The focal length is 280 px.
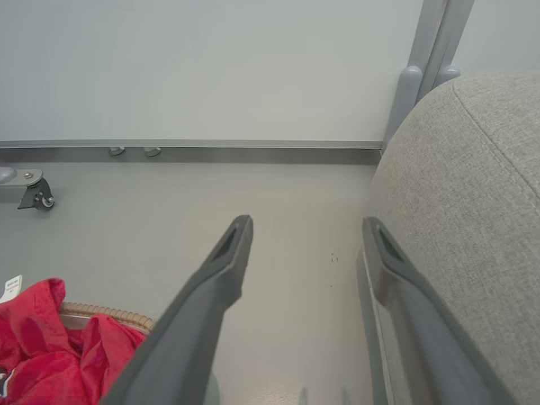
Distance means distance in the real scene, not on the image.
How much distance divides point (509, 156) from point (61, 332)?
0.406 metres

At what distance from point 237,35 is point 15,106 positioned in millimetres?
497

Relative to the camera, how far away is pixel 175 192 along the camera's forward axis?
624 millimetres

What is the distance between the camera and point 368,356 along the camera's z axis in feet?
1.216

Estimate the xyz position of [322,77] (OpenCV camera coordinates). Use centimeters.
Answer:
(9.5, -22.7, 49.3)

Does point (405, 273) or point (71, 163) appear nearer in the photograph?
point (405, 273)

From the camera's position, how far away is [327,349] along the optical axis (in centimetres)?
38.2

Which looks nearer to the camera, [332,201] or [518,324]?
[518,324]

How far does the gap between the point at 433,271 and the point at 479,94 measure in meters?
0.148

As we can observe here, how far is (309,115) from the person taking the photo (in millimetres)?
549

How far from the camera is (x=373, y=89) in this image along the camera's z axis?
498mm

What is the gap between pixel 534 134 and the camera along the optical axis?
15.2 cm

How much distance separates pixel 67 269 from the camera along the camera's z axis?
0.511 meters

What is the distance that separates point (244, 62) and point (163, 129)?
0.232 metres

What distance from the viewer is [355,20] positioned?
1.384 feet

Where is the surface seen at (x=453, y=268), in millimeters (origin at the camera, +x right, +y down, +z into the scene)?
(112, 41, 158)

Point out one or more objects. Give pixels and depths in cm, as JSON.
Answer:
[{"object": "seat", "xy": [529, 225], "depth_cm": 12.9}]

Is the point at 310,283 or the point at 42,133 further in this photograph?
the point at 42,133
